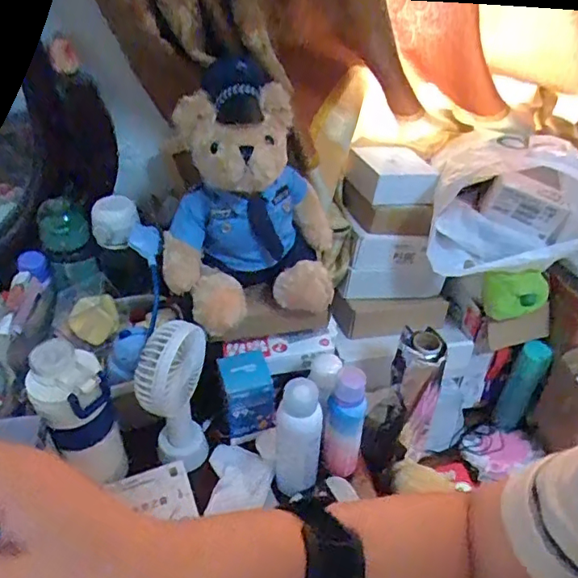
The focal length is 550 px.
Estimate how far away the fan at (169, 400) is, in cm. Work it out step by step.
Edge pixels: (183, 320), (188, 473)
Physical size: about 17.1 cm
Apparent size = sqrt((188 - 183)^2 + (473 - 320)^2) = 153 px
Depth = focal length * physical size / apparent size = 550 * 17.1 / 153 = 61.5 cm
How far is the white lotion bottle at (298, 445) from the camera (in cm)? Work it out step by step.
Edge pixels: (299, 377), (297, 494)
Physical size: about 12.9 cm
Apparent size = sqrt((299 - 297)^2 + (494 - 377)^2) = 117 px
Depth = focal length * physical size / apparent size = 550 * 12.9 / 117 = 60.6 cm
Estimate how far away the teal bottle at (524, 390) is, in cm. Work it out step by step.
Edge pixels: (543, 341), (501, 430)
Physical size: about 15.9 cm
Apparent size = sqrt((543 - 501)^2 + (430 - 341)^2) = 98 px
Depth = focal length * physical size / apparent size = 550 * 15.9 / 98 = 89.2 cm
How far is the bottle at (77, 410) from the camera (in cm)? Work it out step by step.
Edge pixels: (44, 341), (114, 481)
Physical size: about 16.3 cm
Apparent size = sqrt((114 - 44)^2 + (481 - 341)^2) = 157 px
Depth = focal length * physical size / apparent size = 550 * 16.3 / 157 = 57.1 cm
